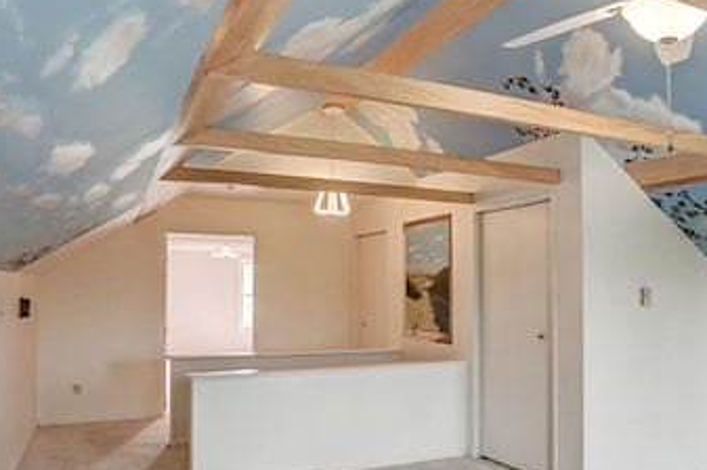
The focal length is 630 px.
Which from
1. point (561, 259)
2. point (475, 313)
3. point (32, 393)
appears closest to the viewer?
point (561, 259)

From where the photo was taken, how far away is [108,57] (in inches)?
71.1

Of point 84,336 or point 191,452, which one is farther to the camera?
point 84,336

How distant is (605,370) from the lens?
3.90 m

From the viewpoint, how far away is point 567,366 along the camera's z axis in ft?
13.0

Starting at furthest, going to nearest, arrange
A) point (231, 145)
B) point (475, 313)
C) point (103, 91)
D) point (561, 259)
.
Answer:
point (475, 313)
point (561, 259)
point (231, 145)
point (103, 91)

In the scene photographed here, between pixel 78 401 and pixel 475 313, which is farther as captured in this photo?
pixel 78 401

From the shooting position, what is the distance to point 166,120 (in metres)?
2.78

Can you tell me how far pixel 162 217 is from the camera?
7.17m

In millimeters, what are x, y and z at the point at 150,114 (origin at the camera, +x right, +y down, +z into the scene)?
(-774, -466, 2585)

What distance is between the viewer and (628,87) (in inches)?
127

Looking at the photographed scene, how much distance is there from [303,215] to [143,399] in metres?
2.65

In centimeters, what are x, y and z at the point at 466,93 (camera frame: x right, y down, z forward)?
(53, -64, 287)

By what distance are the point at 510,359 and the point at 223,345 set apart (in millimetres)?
7690

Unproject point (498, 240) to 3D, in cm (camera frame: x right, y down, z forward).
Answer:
(113, 4, 478)

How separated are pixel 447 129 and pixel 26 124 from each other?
129 inches

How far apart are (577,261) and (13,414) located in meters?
4.21

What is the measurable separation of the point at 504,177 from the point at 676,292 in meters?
1.55

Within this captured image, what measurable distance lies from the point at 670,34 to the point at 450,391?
3.53m

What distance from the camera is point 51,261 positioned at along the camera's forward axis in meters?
6.04

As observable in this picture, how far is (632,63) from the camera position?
9.98 feet

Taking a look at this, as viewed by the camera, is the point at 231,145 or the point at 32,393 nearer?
the point at 231,145

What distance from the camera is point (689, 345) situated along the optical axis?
425 centimetres
